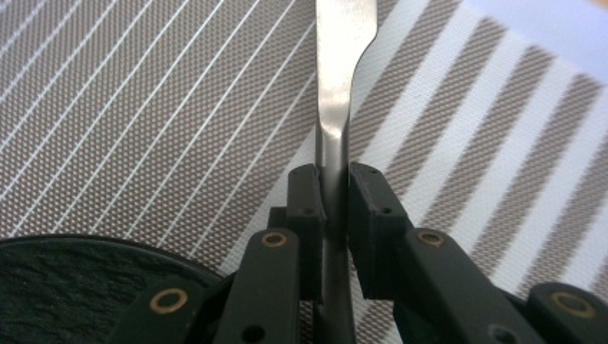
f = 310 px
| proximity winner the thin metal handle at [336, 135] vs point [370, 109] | thin metal handle at [336, 135] |
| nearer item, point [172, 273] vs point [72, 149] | point [172, 273] |
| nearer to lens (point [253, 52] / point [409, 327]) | point [409, 327] |
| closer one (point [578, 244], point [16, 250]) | point [16, 250] |
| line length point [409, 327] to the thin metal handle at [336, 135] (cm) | 5.6 |
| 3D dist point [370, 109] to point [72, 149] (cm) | 12.2 |
